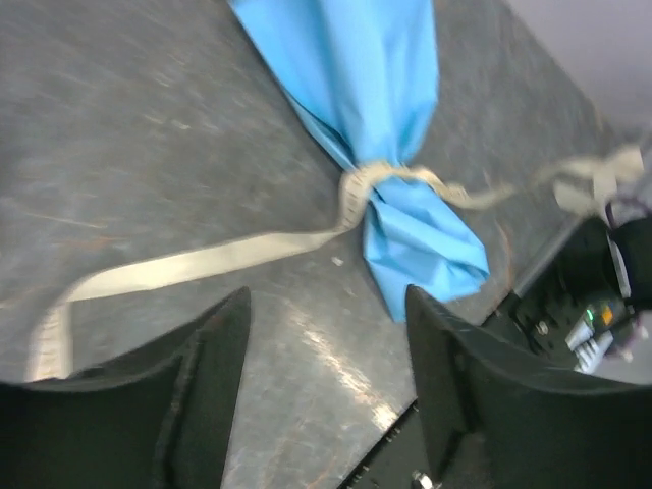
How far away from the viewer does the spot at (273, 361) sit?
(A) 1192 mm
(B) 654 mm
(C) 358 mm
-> C
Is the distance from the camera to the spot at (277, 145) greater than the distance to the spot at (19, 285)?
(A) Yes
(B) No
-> A
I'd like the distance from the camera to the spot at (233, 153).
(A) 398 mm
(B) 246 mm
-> A
